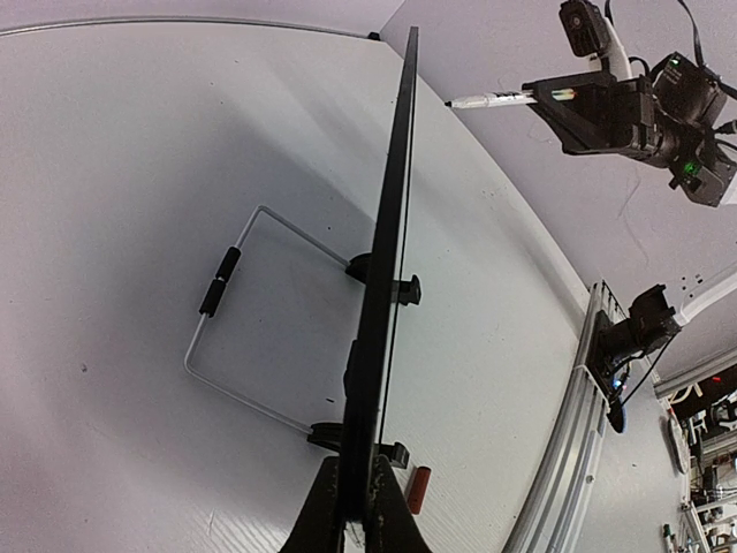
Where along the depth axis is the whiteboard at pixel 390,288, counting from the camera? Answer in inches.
around 3.2 in

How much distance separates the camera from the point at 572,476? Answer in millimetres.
around 373 mm

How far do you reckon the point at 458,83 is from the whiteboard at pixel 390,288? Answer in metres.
around 0.818 m

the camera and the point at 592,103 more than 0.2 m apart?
yes

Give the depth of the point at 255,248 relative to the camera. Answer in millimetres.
around 309 mm

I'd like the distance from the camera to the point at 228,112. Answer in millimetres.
around 374 mm

